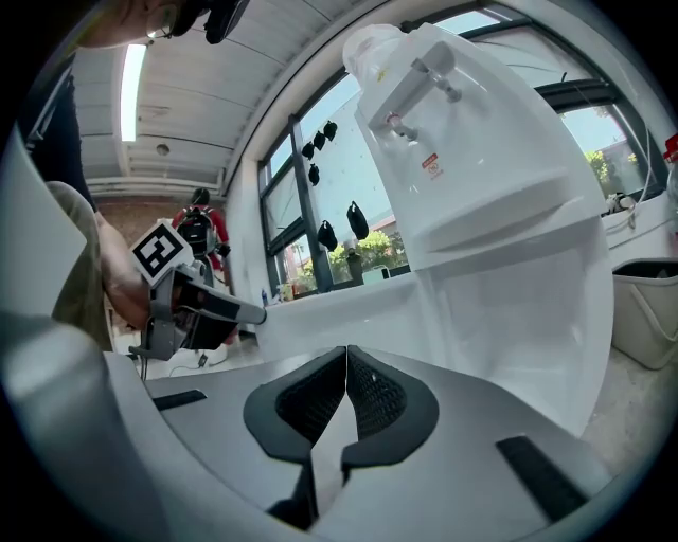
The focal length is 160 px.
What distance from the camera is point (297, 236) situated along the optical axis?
1519mm

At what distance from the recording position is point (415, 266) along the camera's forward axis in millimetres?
274

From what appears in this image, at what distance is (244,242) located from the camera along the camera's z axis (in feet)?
5.74

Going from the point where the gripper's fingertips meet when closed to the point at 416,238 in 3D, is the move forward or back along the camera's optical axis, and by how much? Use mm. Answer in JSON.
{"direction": "forward", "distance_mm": 146}

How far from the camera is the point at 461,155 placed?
0.600 ft

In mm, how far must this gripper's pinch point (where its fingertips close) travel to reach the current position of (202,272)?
227

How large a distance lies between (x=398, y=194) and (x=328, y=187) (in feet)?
3.75

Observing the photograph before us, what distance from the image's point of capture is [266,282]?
6.139 ft

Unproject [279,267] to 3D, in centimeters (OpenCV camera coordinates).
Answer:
(-82.7, -4.3, 187.1)

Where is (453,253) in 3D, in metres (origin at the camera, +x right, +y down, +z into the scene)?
(0.156, -0.025, 0.207)

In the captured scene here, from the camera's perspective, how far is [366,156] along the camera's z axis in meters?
1.01

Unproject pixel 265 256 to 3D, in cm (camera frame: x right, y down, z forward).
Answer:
(-105.0, -18.3, 193.1)

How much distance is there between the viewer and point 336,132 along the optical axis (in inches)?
45.43

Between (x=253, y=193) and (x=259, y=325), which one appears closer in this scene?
(x=259, y=325)

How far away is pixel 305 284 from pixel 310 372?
1.51 m

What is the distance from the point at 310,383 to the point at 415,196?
310mm

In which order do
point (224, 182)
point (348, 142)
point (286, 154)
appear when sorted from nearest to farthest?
point (348, 142) < point (286, 154) < point (224, 182)

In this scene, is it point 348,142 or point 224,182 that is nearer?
point 348,142

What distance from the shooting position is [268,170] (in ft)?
6.68

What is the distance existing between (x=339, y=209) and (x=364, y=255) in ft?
1.42

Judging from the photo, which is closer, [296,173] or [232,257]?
[296,173]

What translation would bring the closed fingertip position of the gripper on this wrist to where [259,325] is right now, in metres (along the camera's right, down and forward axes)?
(-0.106, 0.017, 0.078)

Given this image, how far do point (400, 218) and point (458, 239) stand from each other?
4.83 inches

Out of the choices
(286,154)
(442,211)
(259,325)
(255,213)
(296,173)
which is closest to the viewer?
(259,325)

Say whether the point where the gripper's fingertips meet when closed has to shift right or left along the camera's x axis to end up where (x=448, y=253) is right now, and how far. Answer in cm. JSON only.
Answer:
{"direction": "right", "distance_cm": 15.8}

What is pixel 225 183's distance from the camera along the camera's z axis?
7.768 ft

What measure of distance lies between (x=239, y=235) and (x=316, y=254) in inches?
51.09
